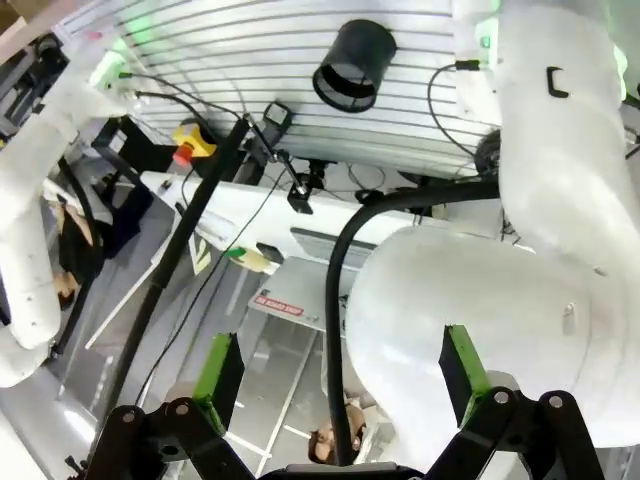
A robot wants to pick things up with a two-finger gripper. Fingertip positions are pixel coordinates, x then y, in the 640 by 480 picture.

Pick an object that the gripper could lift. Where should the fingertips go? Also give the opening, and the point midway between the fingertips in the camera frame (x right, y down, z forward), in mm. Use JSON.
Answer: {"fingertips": [[321, 53], [386, 84]], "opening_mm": 90, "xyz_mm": [43, -224, 415]}

